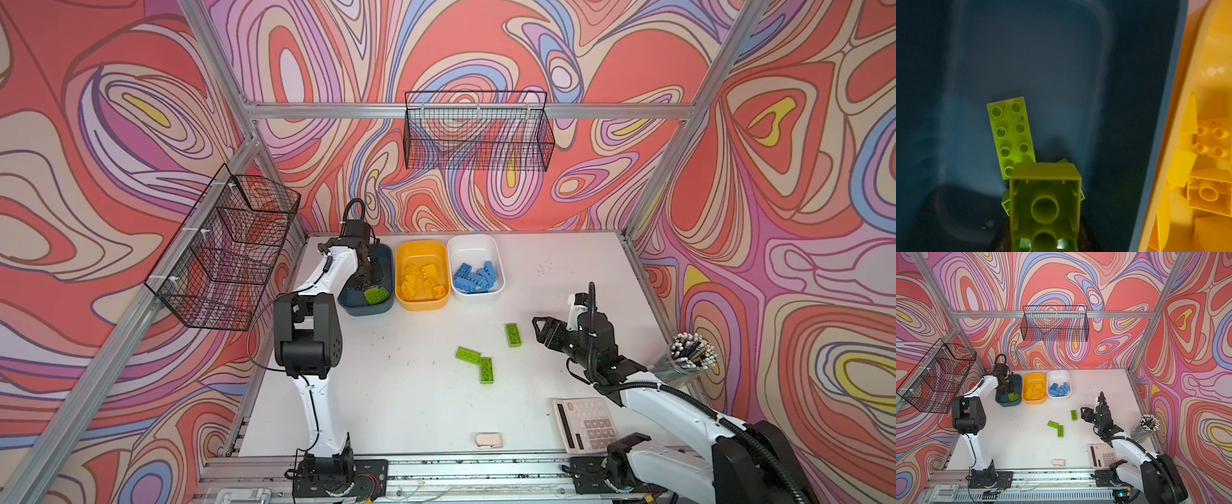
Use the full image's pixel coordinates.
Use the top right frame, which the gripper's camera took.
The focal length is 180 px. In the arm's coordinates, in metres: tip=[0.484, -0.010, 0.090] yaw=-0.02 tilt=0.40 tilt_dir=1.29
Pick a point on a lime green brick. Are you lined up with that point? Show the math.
Lime green brick: pixel (1045, 212)
Going straight down, the gripper lands at: (1039, 229)
Gap right in the image ≈ 0.001 m
Gap up in the image ≈ 0.016 m
Image right, in the arm's axes = (cos(yaw), sin(yaw)) = (cos(-0.02), sin(-0.02)) = (1.000, -0.020)
Image up, in the arm's axes = (-sin(yaw), cos(yaw)) = (0.020, 1.000)
Move = gap right × image right + gap up × image up = 0.001 × (1.000, -0.020) + 0.016 × (0.020, 1.000) = (0.001, 0.016) m
New position = tip + move = (0.484, -0.010) + (0.001, 0.016) = (0.485, 0.006) m
Distance to move = √(0.001² + 0.016²) = 0.016 m
Lined up (within 0.02 m)? 0.016 < 0.02, so yes
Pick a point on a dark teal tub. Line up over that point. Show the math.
Dark teal tub: pixel (897, 110)
Going straight down, the gripper lands at: (1039, 229)
Gap right in the image ≈ -0.082 m
Gap up in the image ≈ 0.060 m
Image right, in the arm's axes = (cos(yaw), sin(yaw)) = (cos(-0.02), sin(-0.02)) = (1.000, -0.020)
Image up, in the arm's axes = (-sin(yaw), cos(yaw)) = (0.020, 1.000)
Move = gap right × image right + gap up × image up = -0.082 × (1.000, -0.020) + 0.060 × (0.020, 1.000) = (-0.081, 0.062) m
New position = tip + move = (0.484, -0.010) + (-0.081, 0.062) = (0.403, 0.052) m
Distance to move = √((-0.081)² + 0.062²) = 0.102 m
Lined up to begin with (within 0.02 m)? 0.102 ≥ 0.02, so no
